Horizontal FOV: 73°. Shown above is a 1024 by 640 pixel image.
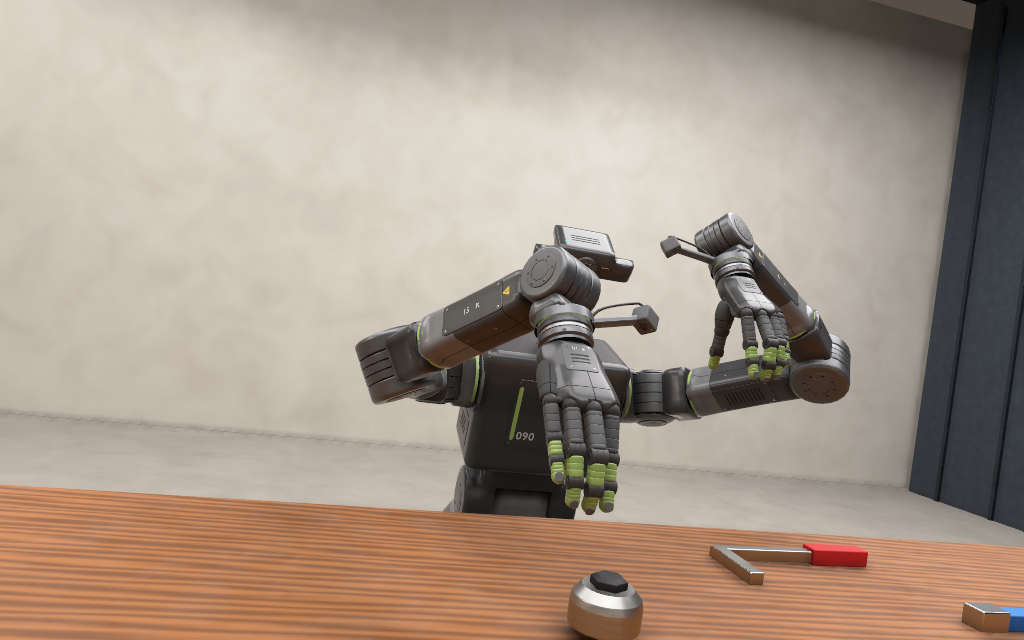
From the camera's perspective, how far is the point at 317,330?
16.474ft

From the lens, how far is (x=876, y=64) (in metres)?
6.05

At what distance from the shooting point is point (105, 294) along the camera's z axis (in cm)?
468.2

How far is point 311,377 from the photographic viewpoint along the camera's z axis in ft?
16.48

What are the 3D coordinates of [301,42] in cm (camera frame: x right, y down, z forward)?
(-149.2, -196.7, 491.6)

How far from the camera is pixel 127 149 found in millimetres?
4679

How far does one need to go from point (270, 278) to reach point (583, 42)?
2.98 metres

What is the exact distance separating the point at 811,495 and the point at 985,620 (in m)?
5.05

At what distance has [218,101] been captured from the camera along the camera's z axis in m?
4.80

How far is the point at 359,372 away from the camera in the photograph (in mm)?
5104

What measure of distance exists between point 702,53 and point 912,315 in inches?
118.96

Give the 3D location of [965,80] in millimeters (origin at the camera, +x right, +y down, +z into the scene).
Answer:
(4111, -2171, 6285)

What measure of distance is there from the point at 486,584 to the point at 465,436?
588 mm

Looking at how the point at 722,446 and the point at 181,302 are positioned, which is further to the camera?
the point at 722,446

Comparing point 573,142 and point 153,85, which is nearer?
point 153,85

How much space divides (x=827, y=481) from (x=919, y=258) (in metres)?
2.17

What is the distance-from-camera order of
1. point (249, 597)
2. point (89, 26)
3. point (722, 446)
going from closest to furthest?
point (249, 597)
point (89, 26)
point (722, 446)

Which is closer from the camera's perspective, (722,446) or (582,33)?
(582,33)

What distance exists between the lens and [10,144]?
4515mm

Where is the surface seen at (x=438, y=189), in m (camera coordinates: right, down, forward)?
(-0.550, -0.977, 5.189)

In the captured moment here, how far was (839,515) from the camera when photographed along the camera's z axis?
191.01 inches

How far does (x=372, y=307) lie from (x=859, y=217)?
167.82 inches

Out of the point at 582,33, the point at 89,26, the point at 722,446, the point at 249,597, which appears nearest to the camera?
the point at 249,597
